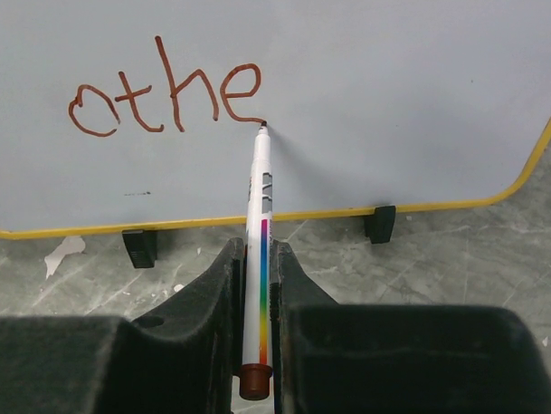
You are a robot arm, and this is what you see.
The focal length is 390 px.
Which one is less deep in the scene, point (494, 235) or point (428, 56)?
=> point (428, 56)
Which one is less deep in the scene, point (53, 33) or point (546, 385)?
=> point (546, 385)
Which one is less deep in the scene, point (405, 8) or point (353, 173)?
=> point (405, 8)
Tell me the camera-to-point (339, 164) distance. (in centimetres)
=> 22.9
